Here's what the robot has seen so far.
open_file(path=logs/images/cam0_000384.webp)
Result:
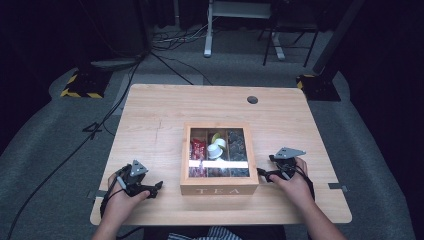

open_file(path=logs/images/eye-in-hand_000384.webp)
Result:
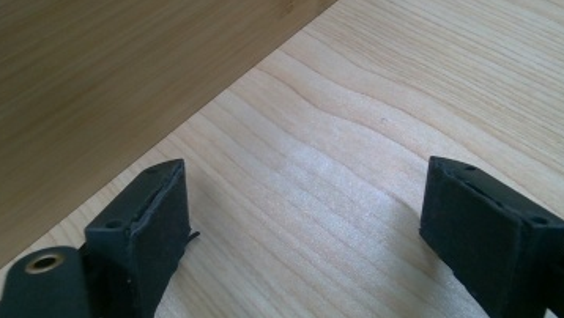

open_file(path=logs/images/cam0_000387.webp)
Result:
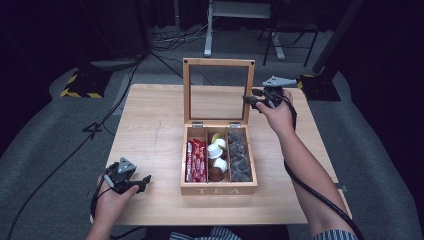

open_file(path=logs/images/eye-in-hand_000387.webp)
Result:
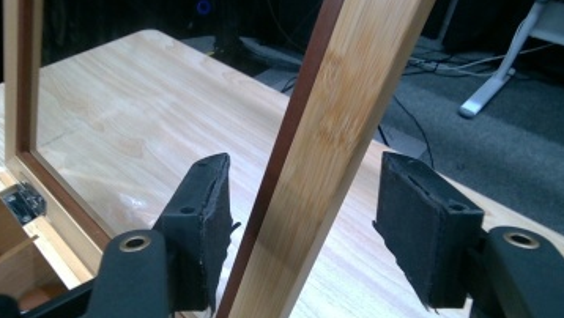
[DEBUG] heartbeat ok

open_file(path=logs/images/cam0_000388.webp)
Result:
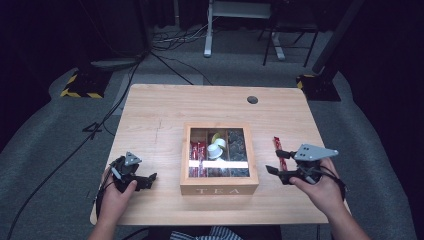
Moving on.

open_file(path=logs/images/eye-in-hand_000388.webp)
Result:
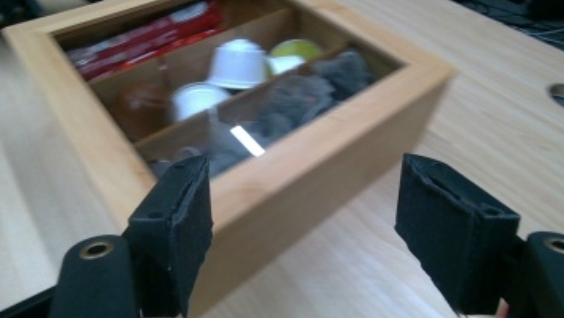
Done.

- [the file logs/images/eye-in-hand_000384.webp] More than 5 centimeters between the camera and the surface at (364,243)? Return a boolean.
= true
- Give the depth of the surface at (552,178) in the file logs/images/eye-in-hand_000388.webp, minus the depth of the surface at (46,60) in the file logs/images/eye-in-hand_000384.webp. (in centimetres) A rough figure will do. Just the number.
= 22
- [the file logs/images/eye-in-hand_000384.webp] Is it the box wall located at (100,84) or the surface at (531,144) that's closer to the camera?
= box wall located at (100,84)
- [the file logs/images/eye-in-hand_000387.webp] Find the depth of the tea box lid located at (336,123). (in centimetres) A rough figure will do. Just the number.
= 9
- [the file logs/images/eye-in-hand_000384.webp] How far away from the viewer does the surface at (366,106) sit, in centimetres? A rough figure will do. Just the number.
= 13
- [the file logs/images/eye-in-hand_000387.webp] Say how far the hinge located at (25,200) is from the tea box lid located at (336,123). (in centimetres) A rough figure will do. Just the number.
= 22
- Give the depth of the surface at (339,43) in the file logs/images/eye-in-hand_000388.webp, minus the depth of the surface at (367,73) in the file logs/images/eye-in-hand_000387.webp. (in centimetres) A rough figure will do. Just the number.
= 20
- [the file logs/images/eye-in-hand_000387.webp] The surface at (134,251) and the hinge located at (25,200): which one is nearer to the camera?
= surface at (134,251)
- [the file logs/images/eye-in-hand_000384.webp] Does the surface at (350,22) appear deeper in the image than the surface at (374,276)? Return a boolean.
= true
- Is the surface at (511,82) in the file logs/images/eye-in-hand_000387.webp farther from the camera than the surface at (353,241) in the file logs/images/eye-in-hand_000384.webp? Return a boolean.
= true
